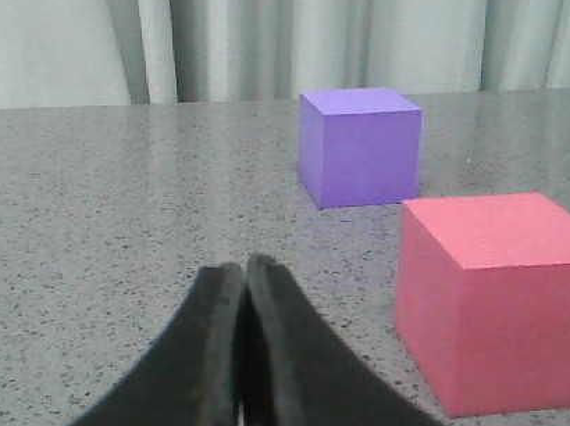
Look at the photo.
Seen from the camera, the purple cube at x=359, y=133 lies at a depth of 0.401 m.
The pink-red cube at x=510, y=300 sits 0.228 m from the camera.
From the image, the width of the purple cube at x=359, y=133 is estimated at 0.077 m.
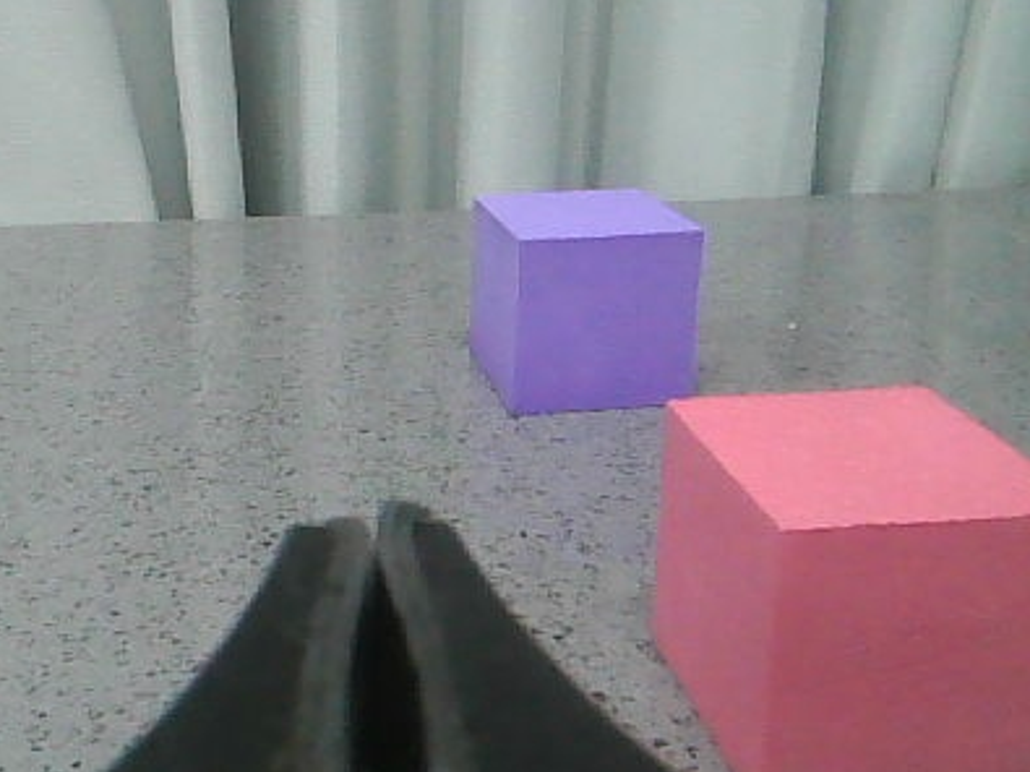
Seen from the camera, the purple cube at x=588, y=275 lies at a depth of 0.400 m.
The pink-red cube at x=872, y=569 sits 0.226 m from the camera.
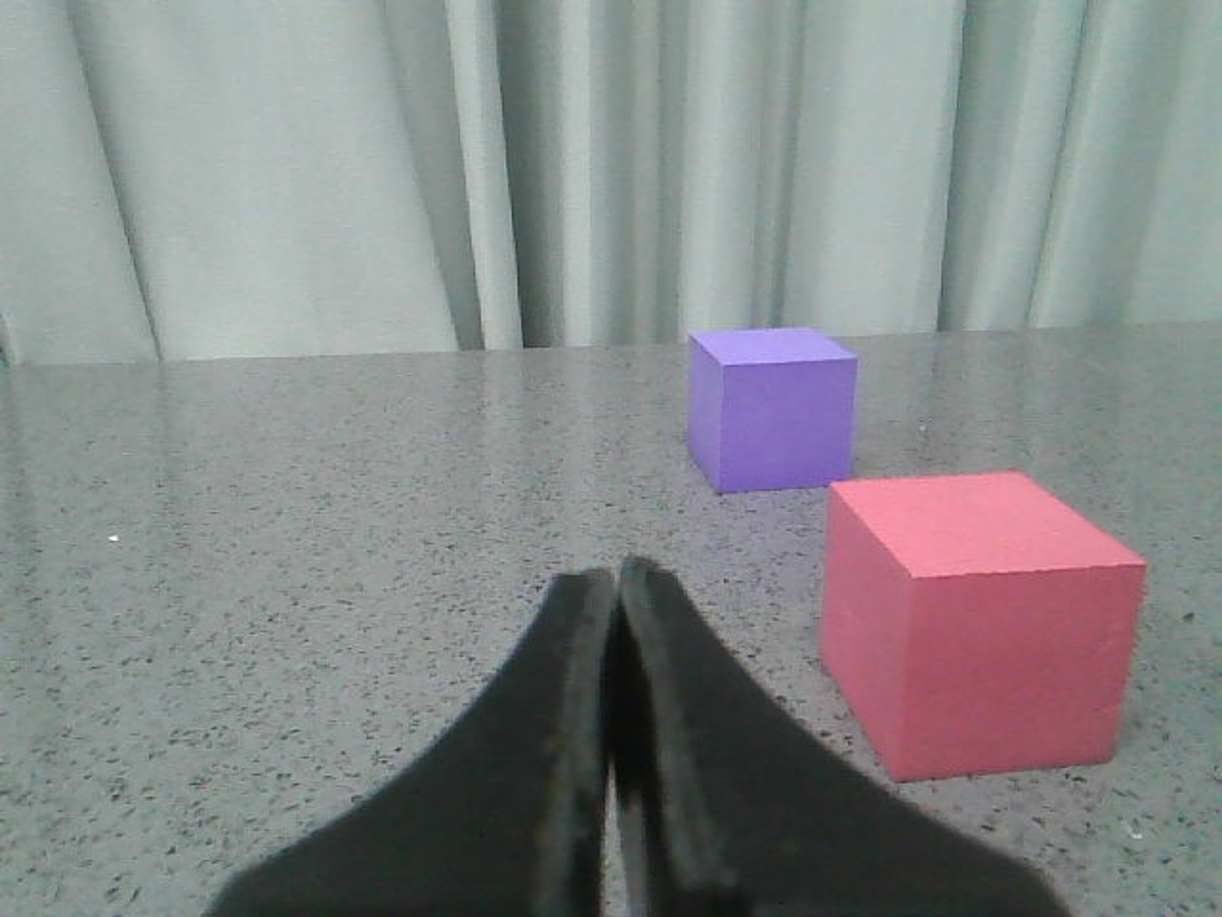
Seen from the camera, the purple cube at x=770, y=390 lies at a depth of 0.401 m.
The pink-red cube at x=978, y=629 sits 0.229 m from the camera.
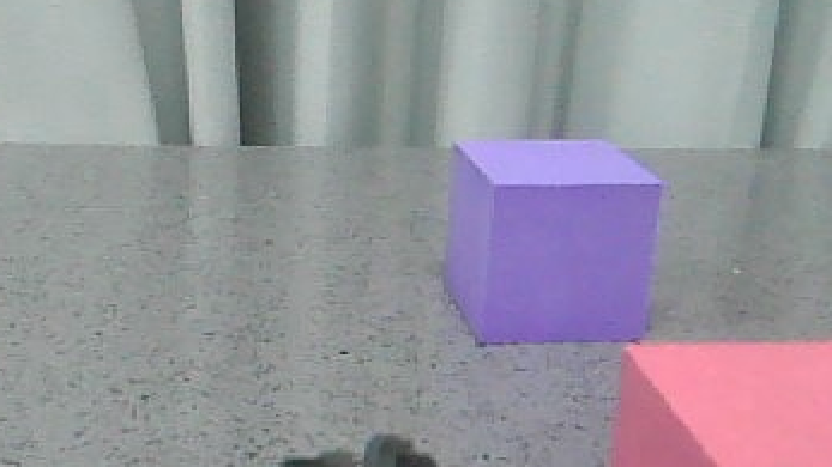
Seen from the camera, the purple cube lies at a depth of 0.401 m.
